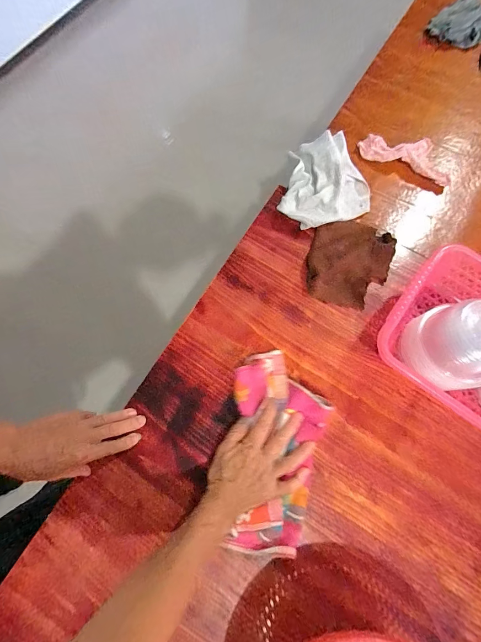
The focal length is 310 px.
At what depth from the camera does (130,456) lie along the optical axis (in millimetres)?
446

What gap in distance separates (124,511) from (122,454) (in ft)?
0.241

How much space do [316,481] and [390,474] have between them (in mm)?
104

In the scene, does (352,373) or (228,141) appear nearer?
(352,373)

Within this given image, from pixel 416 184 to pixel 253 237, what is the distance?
0.314m

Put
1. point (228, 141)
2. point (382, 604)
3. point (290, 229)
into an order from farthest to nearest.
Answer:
point (228, 141) > point (290, 229) > point (382, 604)

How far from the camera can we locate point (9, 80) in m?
1.410

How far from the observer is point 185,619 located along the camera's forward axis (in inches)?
15.36

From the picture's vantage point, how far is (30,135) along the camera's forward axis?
148.1cm

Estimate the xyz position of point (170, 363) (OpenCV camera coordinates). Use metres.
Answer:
(-0.110, 0.066, 0.488)

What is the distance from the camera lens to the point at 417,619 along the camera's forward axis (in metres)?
0.385

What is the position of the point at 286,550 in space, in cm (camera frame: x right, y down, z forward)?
(5.8, 29.2, 39.5)

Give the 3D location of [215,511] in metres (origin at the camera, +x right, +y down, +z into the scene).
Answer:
(-0.029, 0.221, 0.360)

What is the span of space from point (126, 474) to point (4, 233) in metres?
1.813

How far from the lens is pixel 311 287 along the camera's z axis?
51.3cm

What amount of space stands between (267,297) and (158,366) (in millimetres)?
207

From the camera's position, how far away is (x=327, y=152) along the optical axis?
1.787 feet

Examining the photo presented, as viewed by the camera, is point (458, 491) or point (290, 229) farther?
point (290, 229)

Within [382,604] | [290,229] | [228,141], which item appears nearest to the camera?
[382,604]

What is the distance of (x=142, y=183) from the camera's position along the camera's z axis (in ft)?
5.120

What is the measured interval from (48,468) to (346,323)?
45.3cm

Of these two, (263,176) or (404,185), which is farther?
(263,176)

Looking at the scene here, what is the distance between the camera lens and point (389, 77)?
24.85 inches
